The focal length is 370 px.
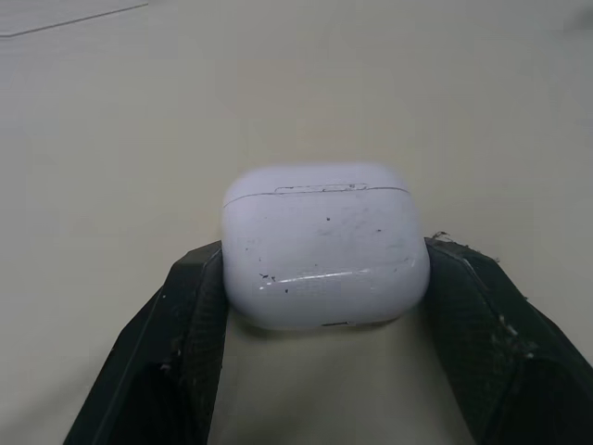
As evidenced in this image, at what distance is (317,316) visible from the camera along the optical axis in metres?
0.08

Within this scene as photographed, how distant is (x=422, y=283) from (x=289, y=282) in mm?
30

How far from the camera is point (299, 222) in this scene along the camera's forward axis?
85 millimetres

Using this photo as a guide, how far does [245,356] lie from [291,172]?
0.05 meters

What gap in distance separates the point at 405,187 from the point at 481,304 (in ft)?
0.13

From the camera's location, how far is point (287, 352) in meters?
0.09

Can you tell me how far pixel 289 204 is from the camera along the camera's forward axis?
87mm

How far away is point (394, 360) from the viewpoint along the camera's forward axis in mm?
91

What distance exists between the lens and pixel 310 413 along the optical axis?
84 mm

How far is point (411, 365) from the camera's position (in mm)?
91

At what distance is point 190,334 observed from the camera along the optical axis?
0.209 feet

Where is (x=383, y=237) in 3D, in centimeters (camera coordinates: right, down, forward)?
(2.0, 0.4, 8.3)

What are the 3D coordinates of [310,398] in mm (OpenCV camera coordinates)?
(3, 42, 86)

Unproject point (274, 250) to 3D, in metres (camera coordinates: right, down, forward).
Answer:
(-0.005, 0.006, 0.081)

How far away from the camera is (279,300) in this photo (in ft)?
0.26

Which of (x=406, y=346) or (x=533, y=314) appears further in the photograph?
(x=406, y=346)

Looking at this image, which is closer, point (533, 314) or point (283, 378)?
point (533, 314)

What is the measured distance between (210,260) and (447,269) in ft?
0.17

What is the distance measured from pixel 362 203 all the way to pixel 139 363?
0.189 ft

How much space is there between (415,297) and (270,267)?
0.03 meters
